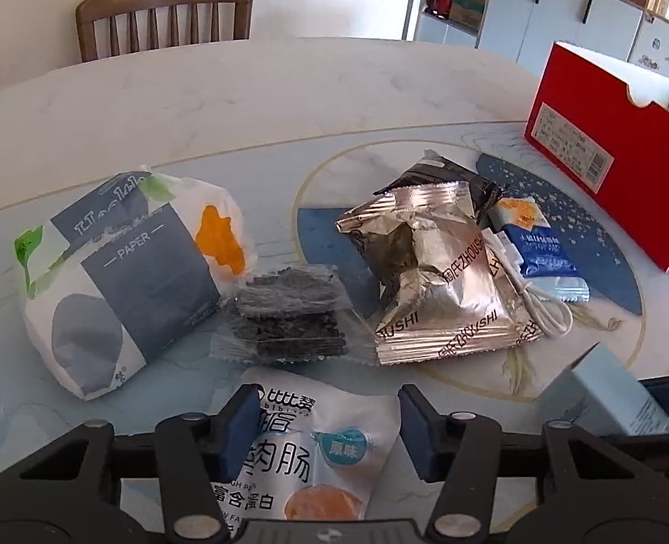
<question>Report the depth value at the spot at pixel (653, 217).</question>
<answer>about 290 mm</answer>
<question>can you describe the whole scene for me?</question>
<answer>a bunch of small packaged items sits on a pale marble-look table with blue and gold patterns, including a shiny gold packet, a dark item in clear wrap and a white and grey package. a red box stands at the right edge and a wooden chair back shows behind the table. black gripper jaws come in from the bottom of the view.</answer>
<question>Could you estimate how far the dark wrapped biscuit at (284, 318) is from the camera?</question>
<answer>about 176 mm</answer>
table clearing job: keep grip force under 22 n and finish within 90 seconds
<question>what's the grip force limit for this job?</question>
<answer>22 n</answer>
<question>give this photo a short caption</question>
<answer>a robot gripper reaching over assorted packaged items on a marble-look table.</answer>
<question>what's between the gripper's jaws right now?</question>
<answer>a white printed food pouch</answer>
